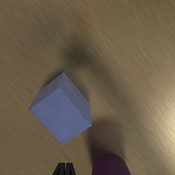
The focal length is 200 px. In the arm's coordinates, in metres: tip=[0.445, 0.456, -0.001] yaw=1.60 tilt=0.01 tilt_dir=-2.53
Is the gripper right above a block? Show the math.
Block: pixel (62, 109)
Going straight down, the gripper lands at: (72, 113)
Gap right in the image ~ -0.010 m
Gap up in the image ~ 0.004 m
Image right, in the arm's axes = (cos(yaw), sin(yaw)) = (cos(1.60), sin(1.60)) = (-0.029, 1.000)
Image up, in the arm's axes = (-sin(yaw), cos(yaw)) = (-1.000, -0.029)
Move = gap right * image right + gap up * image up = -0.010 * (-0.029, 1.000) + 0.004 * (-1.000, -0.029) = (-0.004, -0.010) m
Target = tip + move = (0.445, 0.456) + (-0.004, -0.010) = (0.441, 0.446) m
Length of the move = sqrt((-0.004)**2 + (-0.010)**2) = 0.011 m
Lined up (within 0.02 m)? 0.011 < 0.02, so yes
